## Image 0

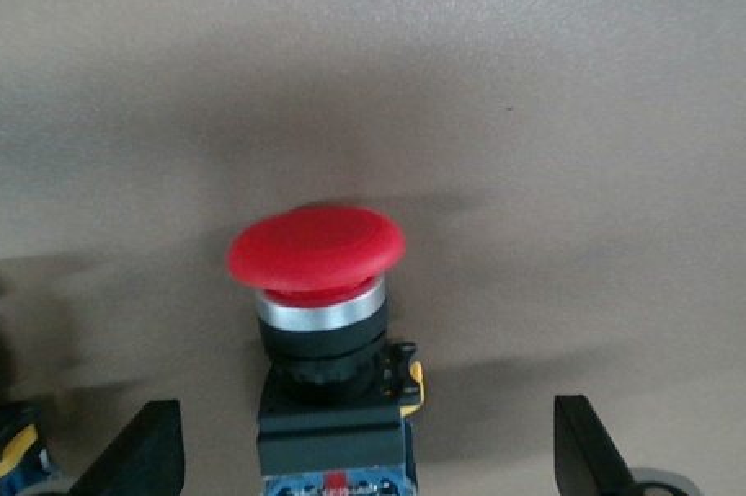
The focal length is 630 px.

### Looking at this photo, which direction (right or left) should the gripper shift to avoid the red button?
Right.

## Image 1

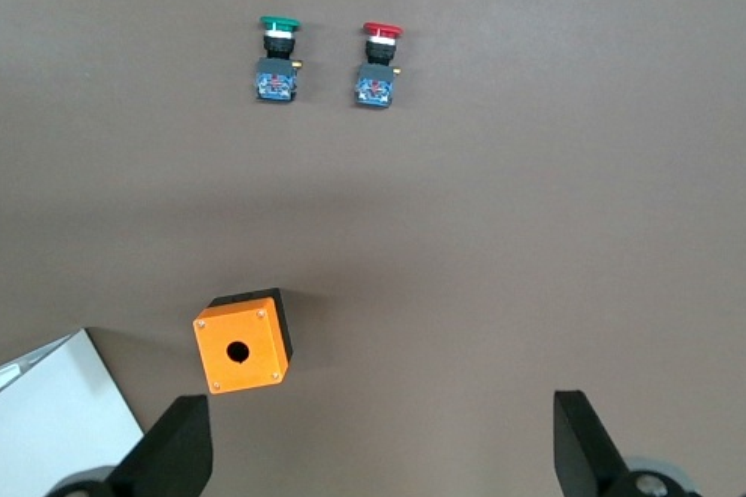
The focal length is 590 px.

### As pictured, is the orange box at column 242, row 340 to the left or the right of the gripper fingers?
Left.

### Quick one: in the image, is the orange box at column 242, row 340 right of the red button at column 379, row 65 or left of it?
Left.

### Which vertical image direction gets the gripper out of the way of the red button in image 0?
Down.

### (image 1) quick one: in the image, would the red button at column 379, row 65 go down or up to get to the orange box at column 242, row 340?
Down.

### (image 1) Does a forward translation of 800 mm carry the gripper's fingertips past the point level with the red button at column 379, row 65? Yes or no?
Yes.

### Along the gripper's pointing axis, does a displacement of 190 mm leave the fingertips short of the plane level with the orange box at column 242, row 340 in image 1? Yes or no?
Yes.

